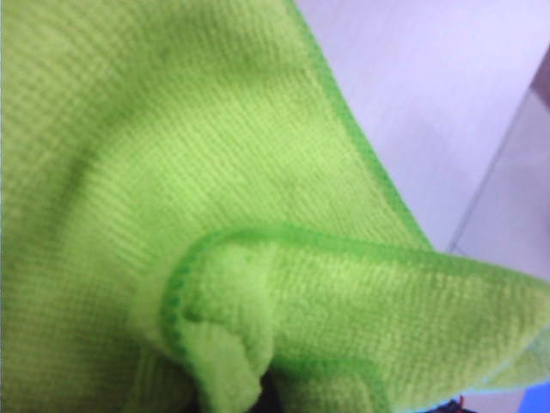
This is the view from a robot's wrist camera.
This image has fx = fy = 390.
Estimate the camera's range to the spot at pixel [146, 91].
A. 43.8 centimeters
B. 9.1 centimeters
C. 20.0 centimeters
B. 9.1 centimeters
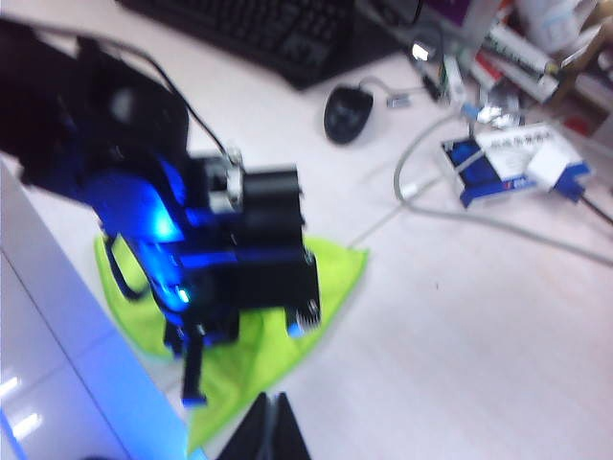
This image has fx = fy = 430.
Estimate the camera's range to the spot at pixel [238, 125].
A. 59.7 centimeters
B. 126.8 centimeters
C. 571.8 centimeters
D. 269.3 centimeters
A. 59.7 centimeters
